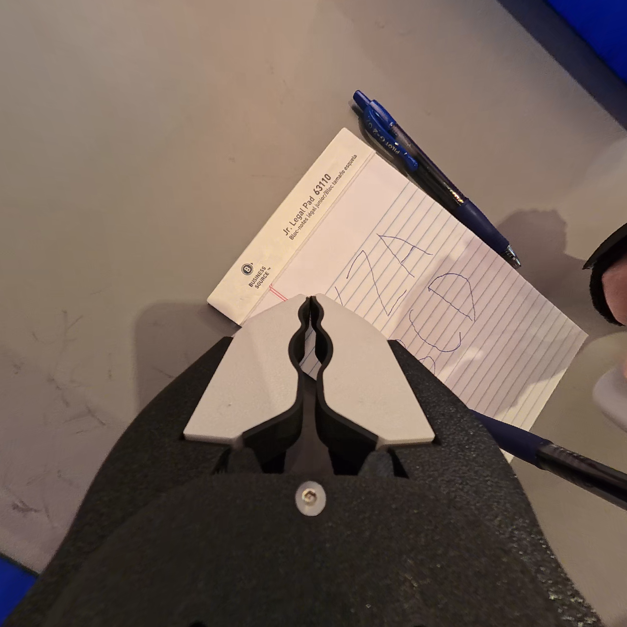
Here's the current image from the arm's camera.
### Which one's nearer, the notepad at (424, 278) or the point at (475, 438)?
the point at (475, 438)

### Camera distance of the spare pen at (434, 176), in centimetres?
15.4 cm

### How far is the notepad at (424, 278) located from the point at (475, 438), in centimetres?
11.1 cm

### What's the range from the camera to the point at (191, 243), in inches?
5.6 in

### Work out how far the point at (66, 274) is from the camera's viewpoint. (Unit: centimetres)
13.2 cm

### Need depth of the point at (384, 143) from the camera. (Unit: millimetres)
154 mm

